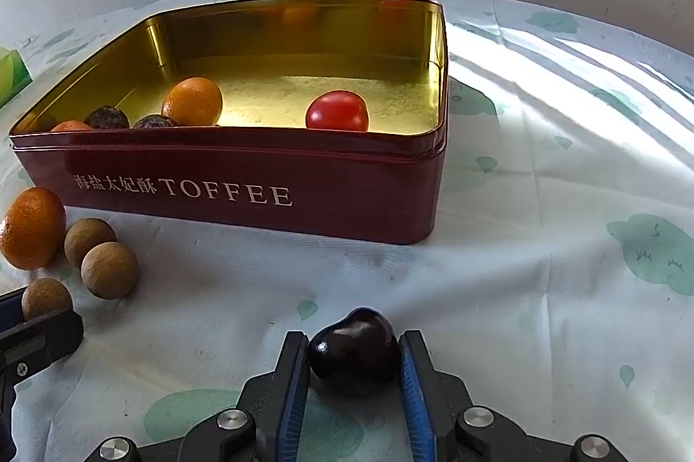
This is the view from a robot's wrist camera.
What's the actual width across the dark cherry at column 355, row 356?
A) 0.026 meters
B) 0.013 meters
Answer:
A) 0.026 meters
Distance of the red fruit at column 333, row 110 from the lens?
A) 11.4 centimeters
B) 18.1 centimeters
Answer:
B) 18.1 centimeters
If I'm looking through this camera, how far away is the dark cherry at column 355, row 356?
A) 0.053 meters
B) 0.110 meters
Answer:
B) 0.110 meters
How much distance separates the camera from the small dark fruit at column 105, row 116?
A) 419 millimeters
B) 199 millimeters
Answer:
B) 199 millimeters
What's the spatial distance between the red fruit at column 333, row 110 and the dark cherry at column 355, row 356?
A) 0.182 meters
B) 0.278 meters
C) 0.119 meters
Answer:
C) 0.119 meters
